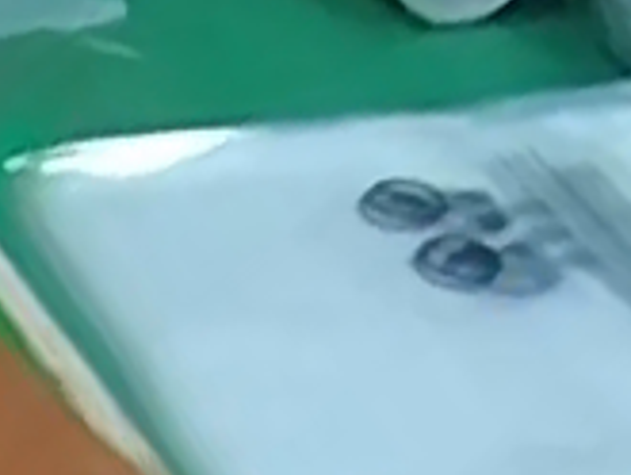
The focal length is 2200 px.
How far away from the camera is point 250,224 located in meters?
0.88

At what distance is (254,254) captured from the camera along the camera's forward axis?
881mm

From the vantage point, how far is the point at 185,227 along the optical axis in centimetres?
88.1

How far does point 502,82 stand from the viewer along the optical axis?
1.07m

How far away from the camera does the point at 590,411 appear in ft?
2.75

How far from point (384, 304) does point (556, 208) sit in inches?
3.63

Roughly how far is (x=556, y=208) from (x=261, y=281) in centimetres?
12.9

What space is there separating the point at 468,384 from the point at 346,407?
50mm

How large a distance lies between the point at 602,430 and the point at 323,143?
20.4cm

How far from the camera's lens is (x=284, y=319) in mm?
879

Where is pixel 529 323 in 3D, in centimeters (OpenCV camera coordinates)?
(8.2, 3.3, 85.4)

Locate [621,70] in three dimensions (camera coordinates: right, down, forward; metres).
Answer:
(0.143, -0.078, 1.039)

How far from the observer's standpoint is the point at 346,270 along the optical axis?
87.8cm

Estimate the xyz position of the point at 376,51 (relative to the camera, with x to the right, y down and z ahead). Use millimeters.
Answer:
(31, -94, 1118)

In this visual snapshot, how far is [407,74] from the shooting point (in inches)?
43.75

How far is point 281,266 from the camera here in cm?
88.1
